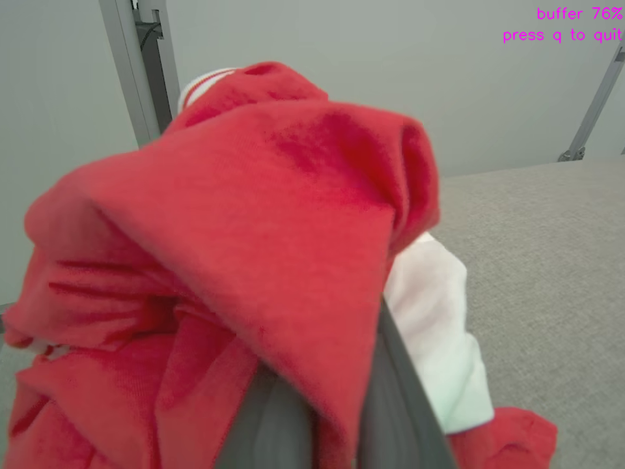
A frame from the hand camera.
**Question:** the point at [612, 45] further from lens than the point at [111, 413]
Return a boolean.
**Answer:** True

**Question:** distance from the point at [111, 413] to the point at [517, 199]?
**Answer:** 0.356 m

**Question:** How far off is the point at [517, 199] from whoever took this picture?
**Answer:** 0.310 m

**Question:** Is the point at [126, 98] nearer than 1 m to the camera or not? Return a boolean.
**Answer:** True

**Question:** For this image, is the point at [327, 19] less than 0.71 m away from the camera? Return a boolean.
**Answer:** True

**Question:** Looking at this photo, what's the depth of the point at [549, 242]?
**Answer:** 0.247 m

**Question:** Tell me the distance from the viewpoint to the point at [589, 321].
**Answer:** 0.180 m

